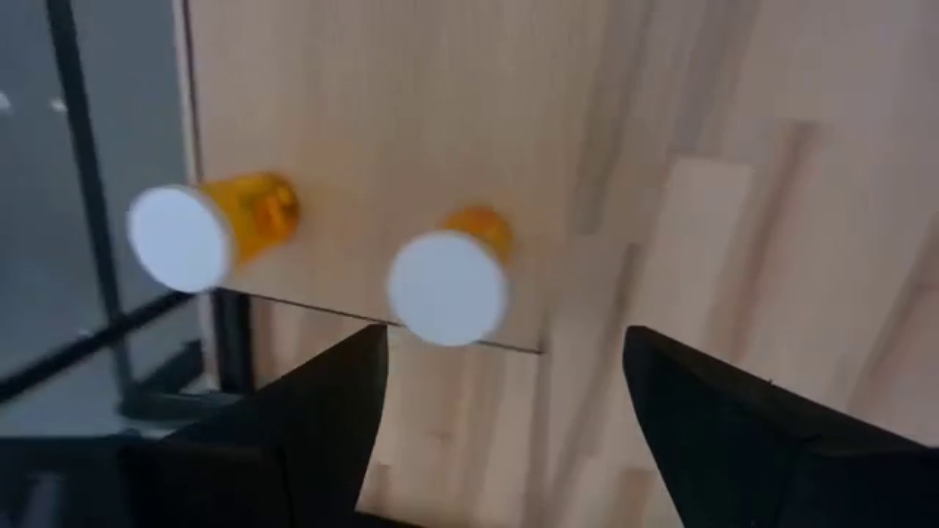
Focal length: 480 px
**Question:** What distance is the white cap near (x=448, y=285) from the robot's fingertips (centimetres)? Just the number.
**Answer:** 6.8

